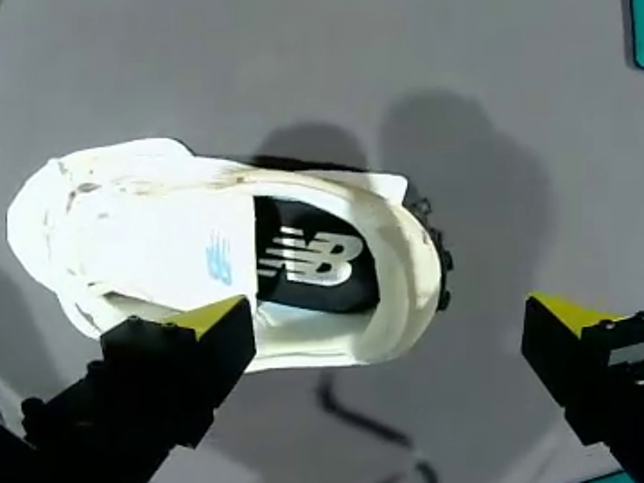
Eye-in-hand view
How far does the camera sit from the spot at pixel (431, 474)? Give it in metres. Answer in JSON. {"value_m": 0.268}
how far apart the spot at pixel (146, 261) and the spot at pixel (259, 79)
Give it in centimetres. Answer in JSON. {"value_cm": 13.2}
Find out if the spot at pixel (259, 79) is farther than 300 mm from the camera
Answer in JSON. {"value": false}
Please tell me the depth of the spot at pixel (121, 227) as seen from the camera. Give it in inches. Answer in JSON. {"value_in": 7.3}
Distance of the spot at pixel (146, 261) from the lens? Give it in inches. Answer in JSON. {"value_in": 7.3}
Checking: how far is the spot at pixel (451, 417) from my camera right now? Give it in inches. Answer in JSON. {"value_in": 10.1}
